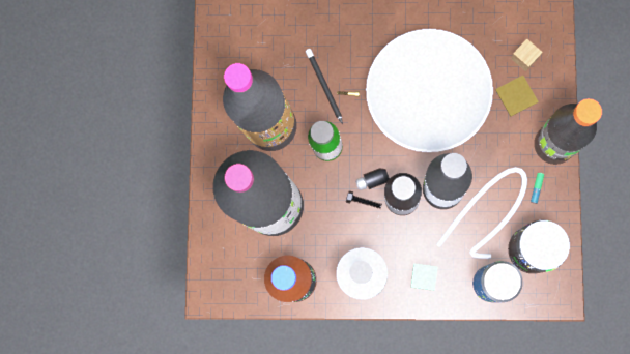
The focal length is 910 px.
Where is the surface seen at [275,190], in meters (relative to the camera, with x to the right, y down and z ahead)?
(-0.047, 0.017, 1.080)

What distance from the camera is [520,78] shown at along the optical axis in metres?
1.32

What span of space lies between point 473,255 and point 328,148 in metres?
0.26

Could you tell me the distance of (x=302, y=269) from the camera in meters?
1.20

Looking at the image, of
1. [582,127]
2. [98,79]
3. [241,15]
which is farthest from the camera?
[98,79]

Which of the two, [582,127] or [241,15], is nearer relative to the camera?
[582,127]

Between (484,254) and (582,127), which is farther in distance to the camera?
(484,254)

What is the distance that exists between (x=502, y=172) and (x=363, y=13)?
1.028 ft

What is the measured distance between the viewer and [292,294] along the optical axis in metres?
1.20

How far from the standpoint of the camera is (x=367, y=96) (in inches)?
51.23

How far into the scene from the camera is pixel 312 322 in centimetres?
203.6

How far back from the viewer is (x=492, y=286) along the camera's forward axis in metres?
1.16

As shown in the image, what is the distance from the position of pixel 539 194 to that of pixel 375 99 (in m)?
0.27

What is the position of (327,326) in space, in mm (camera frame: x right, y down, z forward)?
(29, 332, 2031)

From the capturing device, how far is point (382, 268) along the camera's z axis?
119.9 cm

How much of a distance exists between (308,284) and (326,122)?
8.52 inches

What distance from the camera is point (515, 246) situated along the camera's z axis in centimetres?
121.1
